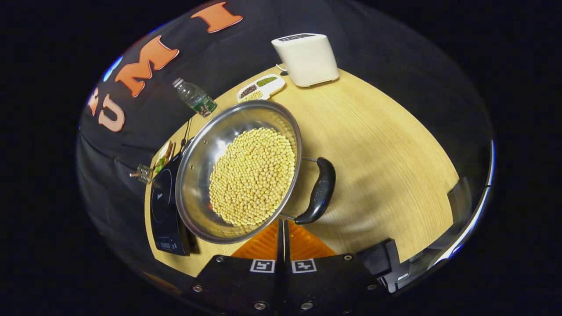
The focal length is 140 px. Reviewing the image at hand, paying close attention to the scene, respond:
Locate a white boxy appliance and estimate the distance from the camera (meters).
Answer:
[305,58], 0.228 meters

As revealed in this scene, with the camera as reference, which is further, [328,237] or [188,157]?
[188,157]

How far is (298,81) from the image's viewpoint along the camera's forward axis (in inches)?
11.71

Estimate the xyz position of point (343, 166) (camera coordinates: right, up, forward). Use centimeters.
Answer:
(9.2, -1.0, 19.6)

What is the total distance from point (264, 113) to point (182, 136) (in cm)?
51.3

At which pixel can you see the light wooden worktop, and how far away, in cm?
[386,149], 17.6 cm

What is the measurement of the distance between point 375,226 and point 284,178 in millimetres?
152

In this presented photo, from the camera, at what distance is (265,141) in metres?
0.250

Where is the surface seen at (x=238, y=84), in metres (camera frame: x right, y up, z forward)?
(-0.222, 0.441, 0.589)

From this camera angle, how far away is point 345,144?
0.692 feet

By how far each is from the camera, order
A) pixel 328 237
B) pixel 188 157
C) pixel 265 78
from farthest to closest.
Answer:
1. pixel 265 78
2. pixel 188 157
3. pixel 328 237

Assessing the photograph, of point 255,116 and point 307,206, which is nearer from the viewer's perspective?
point 307,206

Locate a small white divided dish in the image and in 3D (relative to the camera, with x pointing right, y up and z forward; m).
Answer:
(260, 87), at (-0.071, 0.272, 0.397)

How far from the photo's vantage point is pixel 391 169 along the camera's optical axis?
160 millimetres

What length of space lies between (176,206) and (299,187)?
28.5 cm

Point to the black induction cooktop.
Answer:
(163, 210)

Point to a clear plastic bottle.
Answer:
(194, 97)

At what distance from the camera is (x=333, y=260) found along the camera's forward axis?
6.0 cm

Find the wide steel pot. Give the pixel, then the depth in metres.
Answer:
(198,175), 0.265 metres

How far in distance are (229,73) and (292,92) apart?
43.4 cm

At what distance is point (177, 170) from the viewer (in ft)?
1.011

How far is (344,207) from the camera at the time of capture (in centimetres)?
16.8

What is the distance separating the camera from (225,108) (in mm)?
457
